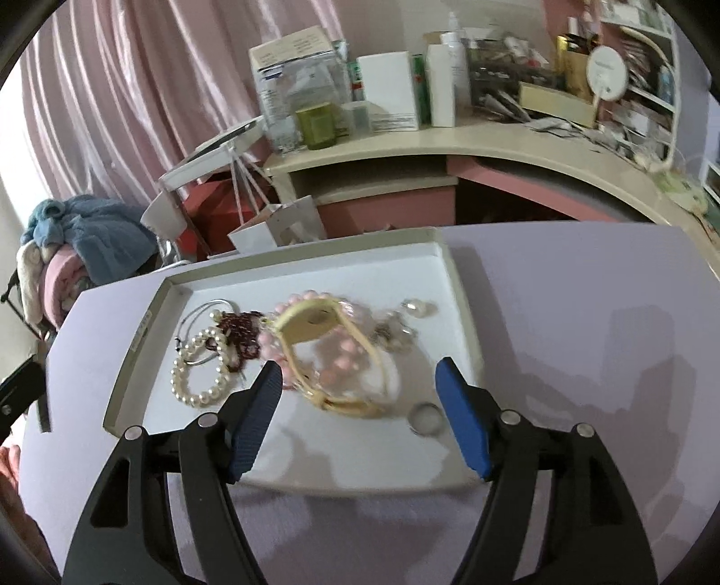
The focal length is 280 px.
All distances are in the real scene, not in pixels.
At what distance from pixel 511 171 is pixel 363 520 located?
0.565m

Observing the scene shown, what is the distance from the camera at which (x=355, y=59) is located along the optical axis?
0.593 m

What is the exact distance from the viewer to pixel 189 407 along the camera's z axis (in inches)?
6.98

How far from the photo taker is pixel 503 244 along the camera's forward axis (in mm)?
227

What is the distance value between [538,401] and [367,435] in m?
0.107

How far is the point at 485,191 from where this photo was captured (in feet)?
1.847

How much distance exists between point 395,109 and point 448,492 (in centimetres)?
62.3

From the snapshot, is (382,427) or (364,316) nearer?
(382,427)

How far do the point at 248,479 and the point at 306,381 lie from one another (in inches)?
3.09

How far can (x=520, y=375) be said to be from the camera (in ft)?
0.489

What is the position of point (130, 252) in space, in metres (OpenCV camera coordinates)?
(-0.858, -0.149, 0.773)

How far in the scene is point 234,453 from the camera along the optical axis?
0.208 feet

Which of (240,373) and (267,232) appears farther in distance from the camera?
(267,232)

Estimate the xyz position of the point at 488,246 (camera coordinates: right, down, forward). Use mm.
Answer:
(116, -41, 230)

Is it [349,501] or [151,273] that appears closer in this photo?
[349,501]

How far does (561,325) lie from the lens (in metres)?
0.163

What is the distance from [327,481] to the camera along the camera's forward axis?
13.1 centimetres
